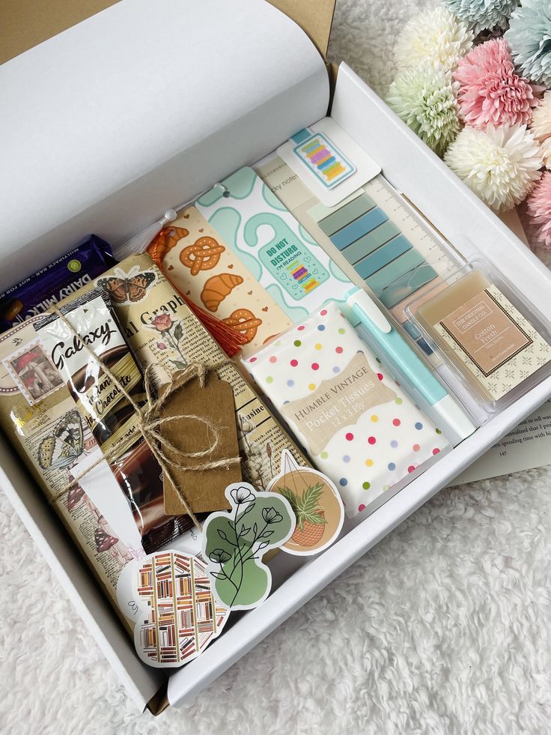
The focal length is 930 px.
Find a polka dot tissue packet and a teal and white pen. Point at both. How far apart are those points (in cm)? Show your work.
Polka dot tissue packet: pixel (345, 407), depth ~ 53.1 cm
Teal and white pen: pixel (407, 362), depth ~ 54.9 cm
Difference in the image plane ~ 4.6 cm
Depth difference = 54.9 - 53.1 = 1.8 cm
Straight-line distance = sqrt(difference in the image plane**2 + depth difference**2) = sqrt(4.6**2 + 1.8**2) = 4.9 cm
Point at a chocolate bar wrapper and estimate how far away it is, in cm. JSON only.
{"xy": [111, 406], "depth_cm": 51.5}
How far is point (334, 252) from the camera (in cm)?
58.7
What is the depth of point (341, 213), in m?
0.595
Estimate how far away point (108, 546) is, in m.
0.514
